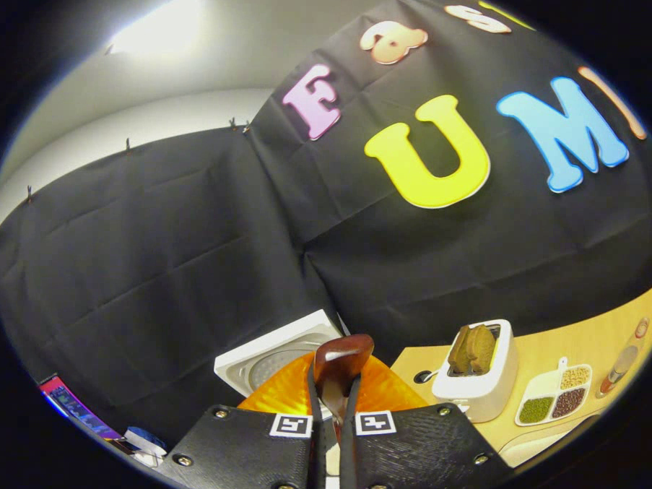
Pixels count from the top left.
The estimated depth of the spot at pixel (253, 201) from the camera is 88.1 centimetres.
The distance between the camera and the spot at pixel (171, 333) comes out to 81.9 centimetres.
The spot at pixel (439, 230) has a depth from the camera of 58.7 centimetres.
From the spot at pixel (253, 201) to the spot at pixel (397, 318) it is 73.2 centimetres.
